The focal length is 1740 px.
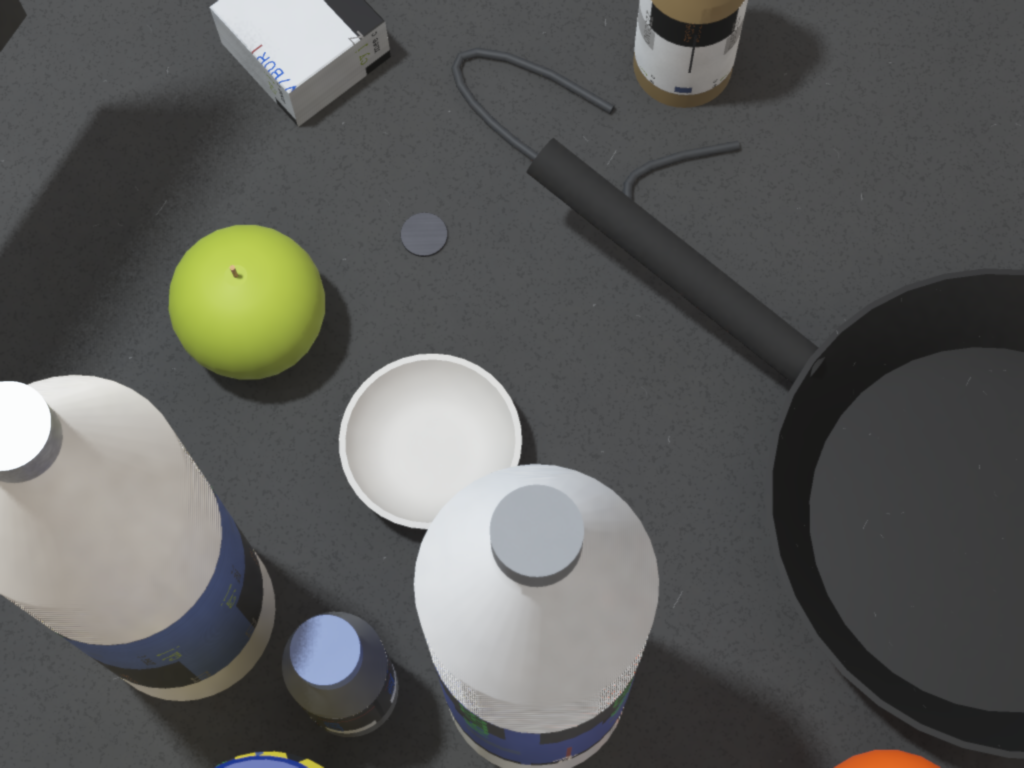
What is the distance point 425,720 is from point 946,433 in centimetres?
29.8

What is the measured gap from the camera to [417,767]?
2.735ft

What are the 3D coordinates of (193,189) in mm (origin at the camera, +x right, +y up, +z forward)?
(-171, 104, 932)

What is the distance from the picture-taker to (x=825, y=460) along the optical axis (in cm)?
87.5

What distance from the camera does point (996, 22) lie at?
3.141ft

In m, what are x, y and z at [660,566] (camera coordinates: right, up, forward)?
(0.074, -0.091, 0.863)

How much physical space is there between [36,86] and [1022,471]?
56.2 centimetres

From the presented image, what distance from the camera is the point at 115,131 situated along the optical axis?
0.943 m

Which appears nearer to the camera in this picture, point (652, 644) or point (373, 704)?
point (373, 704)

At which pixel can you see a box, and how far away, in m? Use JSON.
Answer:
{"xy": [303, 47], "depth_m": 0.913}

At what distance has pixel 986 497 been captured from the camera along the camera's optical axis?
86.8 centimetres

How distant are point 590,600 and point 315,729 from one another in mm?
299

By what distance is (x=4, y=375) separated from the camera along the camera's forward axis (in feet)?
2.951

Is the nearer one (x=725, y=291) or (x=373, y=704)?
(x=373, y=704)

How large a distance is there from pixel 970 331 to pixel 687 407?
14.9 cm

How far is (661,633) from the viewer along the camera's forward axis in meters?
0.853

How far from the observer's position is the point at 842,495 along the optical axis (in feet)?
2.852

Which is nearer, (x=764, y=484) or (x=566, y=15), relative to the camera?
(x=764, y=484)
